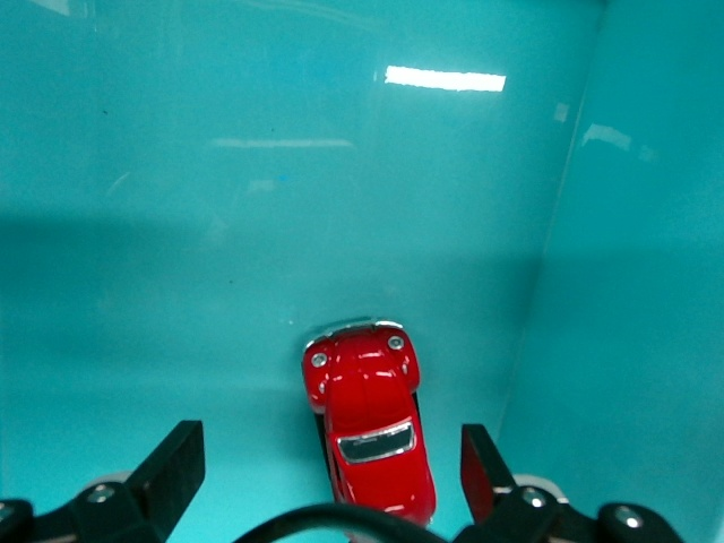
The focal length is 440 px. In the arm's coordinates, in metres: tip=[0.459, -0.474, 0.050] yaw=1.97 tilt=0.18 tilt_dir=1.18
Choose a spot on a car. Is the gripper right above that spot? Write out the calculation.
Car: pixel (360, 368)
Going straight down, the gripper lands at: (331, 394)
Offset right in the picture ≈ 0.013 m
Offset up in the picture ≈ 0.011 m
Picture right, in the arm's axes = (cos(yaw), sin(yaw)) = (cos(1.97), sin(1.97)) = (-0.389, 0.921)
Picture up, in the arm's axes = (-sin(yaw), cos(yaw)) = (-0.921, -0.389)
Move = offset right × picture right + offset up × picture up = 0.013 × (-0.389, 0.921) + 0.011 × (-0.921, -0.389) = (-0.015, 0.008) m
Target = tip + move = (0.459, -0.474) + (-0.015, 0.008) = (0.444, -0.466) m
Distance to move = √((-0.015)² + 0.008²) = 0.017 m
Lined up (within 0.02 m)? 0.017 < 0.02, so yes
